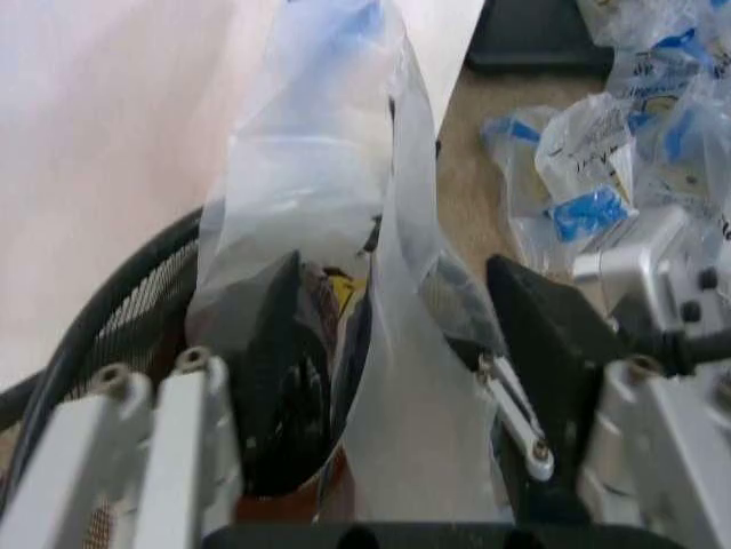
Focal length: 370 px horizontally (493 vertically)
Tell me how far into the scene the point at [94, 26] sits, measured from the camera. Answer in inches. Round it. 10 in
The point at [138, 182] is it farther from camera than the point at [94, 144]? yes
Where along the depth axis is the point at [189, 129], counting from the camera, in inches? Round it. 14 in
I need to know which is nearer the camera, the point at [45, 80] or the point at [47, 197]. the point at [45, 80]
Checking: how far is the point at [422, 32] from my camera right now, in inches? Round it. 18 in
